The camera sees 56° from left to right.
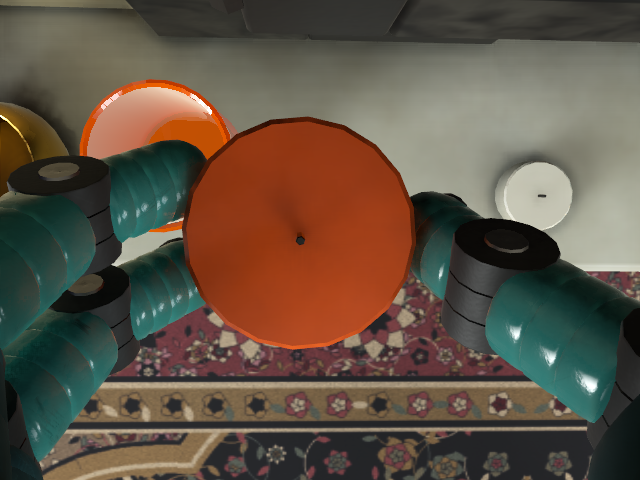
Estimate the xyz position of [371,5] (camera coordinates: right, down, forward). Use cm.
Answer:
(1.6, -7.1, 18.1)

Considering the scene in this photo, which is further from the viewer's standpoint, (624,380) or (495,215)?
(495,215)

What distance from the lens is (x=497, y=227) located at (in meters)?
0.110

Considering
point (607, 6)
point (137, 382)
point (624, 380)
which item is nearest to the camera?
point (624, 380)

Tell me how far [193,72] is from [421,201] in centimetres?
23.7

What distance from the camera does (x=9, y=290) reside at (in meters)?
0.080

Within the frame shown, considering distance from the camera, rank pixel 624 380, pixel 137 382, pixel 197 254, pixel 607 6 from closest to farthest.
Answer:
pixel 624 380
pixel 197 254
pixel 607 6
pixel 137 382

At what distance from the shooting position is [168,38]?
0.321 meters

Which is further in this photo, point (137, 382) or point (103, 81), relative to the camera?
point (137, 382)

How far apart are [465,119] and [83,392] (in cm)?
27.8

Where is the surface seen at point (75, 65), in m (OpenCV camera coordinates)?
(-0.131, -0.094, 0.321)

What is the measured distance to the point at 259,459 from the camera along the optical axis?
0.735 meters

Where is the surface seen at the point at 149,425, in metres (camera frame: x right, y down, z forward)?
(-0.207, 0.225, 0.725)

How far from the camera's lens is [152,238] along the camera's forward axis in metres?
0.331

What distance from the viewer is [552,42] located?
0.331 m

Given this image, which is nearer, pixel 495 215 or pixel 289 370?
pixel 495 215

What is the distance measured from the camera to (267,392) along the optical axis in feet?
2.386

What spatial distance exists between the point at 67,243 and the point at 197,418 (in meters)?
0.681

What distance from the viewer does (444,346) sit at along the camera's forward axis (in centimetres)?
73.2

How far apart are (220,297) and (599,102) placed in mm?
297

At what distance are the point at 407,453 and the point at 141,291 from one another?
0.692 metres

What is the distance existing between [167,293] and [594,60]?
0.991 ft

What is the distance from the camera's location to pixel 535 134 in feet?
1.099
